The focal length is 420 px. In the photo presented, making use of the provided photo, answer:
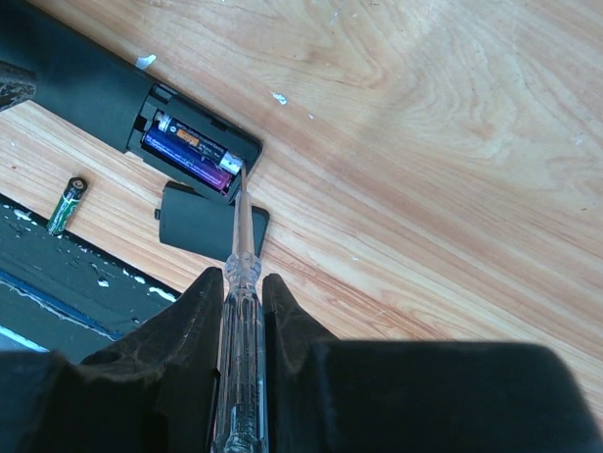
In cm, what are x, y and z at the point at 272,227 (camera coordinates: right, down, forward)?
(-1.6, 0.1, 22.0)

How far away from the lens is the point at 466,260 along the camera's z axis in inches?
8.52

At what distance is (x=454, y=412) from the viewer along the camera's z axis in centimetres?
3.2

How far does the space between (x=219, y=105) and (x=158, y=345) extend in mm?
135

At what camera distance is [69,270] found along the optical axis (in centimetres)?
25.8

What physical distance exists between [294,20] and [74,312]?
0.237 metres

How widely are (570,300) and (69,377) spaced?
244mm

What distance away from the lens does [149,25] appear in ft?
0.564

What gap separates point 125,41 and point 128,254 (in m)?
0.122

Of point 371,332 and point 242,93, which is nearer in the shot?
point 242,93

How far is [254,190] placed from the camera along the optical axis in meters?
0.210

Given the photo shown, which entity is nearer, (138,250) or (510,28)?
(510,28)

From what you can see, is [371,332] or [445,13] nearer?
[445,13]

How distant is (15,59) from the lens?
0.173 metres

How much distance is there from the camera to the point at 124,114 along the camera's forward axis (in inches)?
7.10

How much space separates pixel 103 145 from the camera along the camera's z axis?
0.206m

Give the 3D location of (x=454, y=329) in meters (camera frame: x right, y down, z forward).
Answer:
(0.084, 0.057, 0.242)
